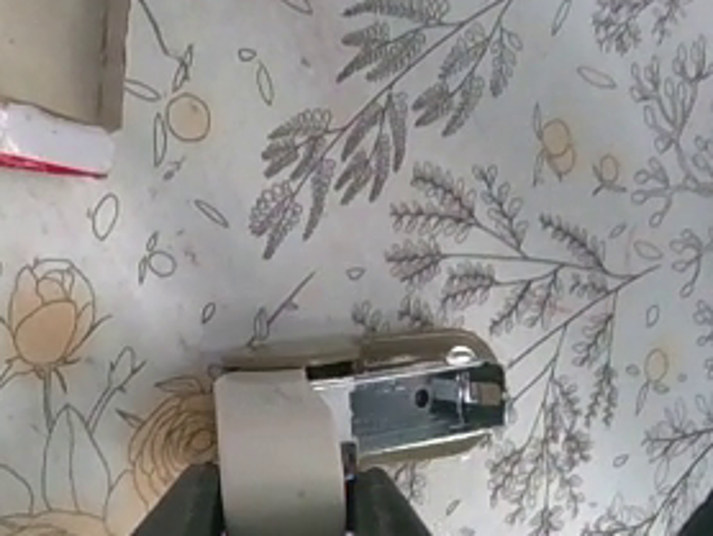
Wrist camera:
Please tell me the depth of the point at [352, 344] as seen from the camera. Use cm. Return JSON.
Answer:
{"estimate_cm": 20.4}
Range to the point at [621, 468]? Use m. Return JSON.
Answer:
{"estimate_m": 0.263}
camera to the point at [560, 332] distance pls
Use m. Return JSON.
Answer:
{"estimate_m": 0.250}
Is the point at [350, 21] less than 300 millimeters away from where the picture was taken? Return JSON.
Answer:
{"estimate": true}
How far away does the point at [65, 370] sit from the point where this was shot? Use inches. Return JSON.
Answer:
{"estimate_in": 7.0}
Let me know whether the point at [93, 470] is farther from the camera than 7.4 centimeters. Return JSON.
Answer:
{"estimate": true}
